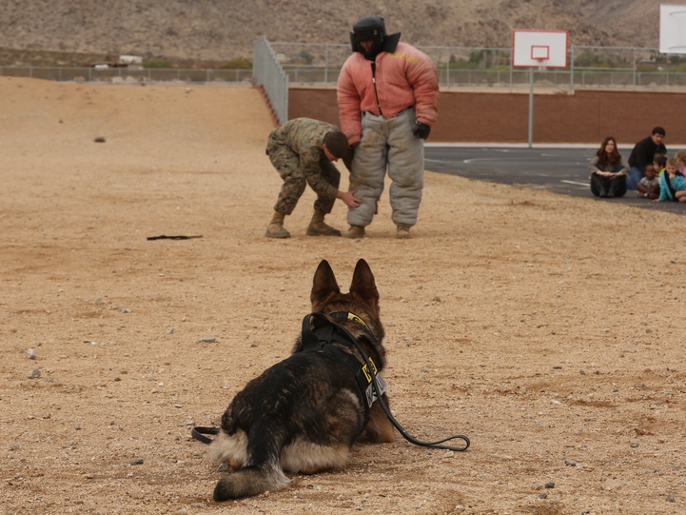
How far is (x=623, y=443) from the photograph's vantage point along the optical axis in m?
5.74

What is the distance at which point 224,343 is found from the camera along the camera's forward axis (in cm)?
824

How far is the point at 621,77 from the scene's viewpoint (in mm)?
54217

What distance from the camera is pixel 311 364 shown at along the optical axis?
17.2ft

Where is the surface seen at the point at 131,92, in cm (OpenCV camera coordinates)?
(-799, -623, 4833)

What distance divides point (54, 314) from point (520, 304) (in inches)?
137

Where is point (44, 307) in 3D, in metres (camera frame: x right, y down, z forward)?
(-2.23, 0.38, 9.54)

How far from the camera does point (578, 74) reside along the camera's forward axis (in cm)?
5329

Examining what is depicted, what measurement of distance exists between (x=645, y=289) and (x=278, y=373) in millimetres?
5968

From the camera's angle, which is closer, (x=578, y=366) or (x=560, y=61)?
(x=578, y=366)

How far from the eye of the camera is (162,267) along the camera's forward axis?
11681 mm

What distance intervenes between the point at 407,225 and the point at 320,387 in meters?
9.00

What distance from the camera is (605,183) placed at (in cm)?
2021

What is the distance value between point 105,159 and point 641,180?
1342 cm

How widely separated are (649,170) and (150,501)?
16.5 metres

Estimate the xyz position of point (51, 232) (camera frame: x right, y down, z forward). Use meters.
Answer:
(-3.27, -0.28, 14.38)

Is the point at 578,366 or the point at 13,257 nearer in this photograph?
the point at 578,366

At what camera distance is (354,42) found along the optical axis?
13.4m

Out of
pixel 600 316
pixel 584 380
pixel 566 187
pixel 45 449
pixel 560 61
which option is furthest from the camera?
pixel 560 61

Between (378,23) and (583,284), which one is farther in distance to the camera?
(378,23)

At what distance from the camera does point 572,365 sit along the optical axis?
7.56m

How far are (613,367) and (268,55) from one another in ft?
130

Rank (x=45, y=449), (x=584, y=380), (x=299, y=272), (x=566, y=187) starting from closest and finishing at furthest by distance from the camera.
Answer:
(x=45, y=449), (x=584, y=380), (x=299, y=272), (x=566, y=187)
